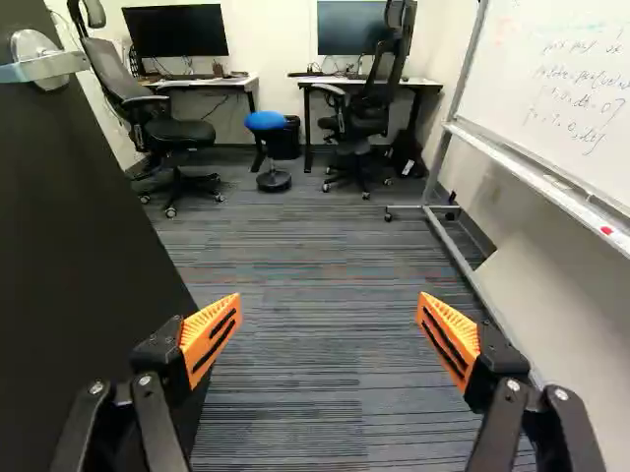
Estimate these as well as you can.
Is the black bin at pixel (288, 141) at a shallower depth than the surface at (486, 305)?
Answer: nope
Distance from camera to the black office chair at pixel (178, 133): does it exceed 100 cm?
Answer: yep
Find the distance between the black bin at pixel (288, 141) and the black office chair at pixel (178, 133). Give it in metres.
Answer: ~1.204 m
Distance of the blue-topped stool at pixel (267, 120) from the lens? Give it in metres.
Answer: ~1.706 m
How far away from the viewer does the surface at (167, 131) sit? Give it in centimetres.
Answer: ~158.9 cm
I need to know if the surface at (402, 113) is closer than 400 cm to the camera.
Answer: yep
